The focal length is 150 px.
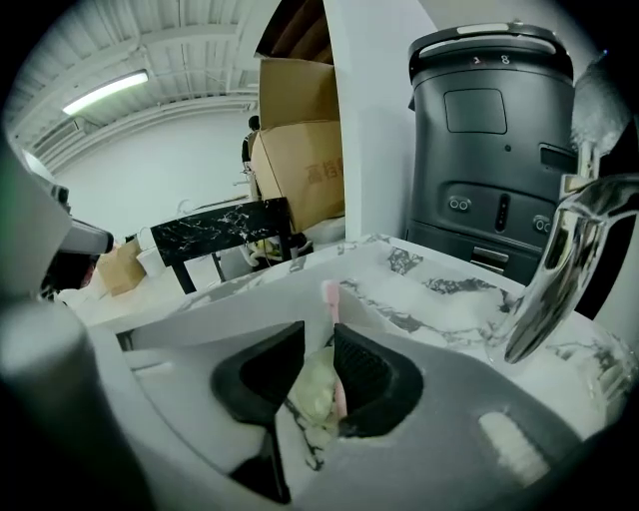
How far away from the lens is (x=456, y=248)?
1.094ft

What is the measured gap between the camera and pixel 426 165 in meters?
0.362

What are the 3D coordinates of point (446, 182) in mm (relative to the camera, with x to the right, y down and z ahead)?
(342, -189, 314)

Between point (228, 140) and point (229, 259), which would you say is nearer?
point (229, 259)

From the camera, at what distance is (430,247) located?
1.327 ft

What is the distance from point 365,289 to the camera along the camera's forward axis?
0.575ft

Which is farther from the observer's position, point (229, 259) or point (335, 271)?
point (229, 259)

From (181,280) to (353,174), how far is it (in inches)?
29.49

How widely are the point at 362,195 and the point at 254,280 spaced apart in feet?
1.598

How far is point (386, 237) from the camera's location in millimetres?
221

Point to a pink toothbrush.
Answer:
[330, 299]

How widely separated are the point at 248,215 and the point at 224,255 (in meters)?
1.054

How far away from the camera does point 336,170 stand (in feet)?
2.131

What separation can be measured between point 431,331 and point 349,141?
0.581 metres

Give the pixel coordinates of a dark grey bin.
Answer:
(489, 149)

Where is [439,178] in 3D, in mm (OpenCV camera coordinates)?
(332, -206, 329)

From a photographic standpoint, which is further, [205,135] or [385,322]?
[205,135]

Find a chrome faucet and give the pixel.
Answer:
(559,270)

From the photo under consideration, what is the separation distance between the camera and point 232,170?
7.349ft

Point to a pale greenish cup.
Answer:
(312, 390)

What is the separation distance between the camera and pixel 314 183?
621 mm
